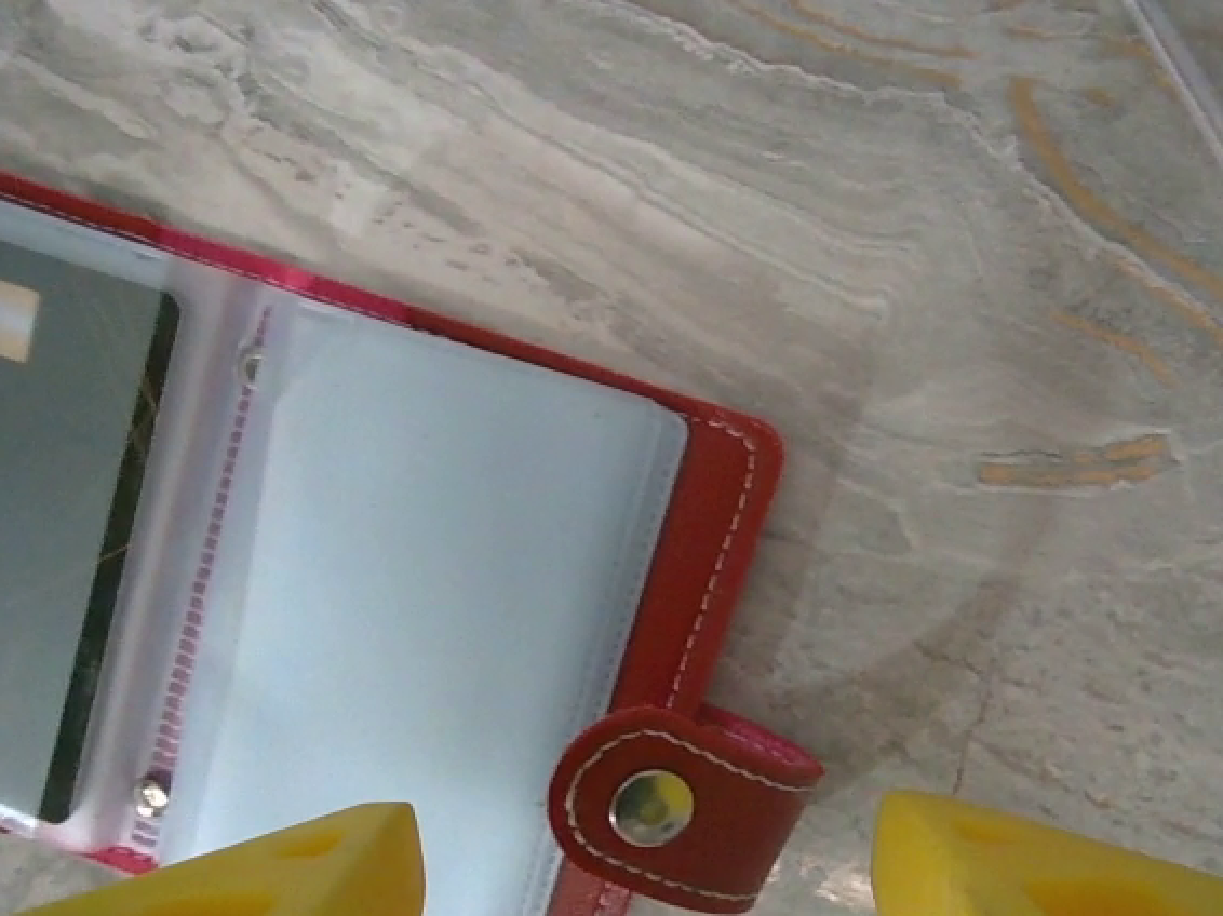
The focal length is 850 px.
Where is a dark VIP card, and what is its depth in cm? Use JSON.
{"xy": [57, 346], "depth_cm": 12.7}
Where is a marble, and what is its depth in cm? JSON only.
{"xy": [941, 236], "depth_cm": 11.1}
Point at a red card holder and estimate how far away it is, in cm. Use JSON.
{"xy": [675, 798], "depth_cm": 9.8}
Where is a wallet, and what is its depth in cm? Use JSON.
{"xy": [312, 545], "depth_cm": 13.1}
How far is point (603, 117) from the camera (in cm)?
11.7
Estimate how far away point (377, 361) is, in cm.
12.6
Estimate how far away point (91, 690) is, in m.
0.135
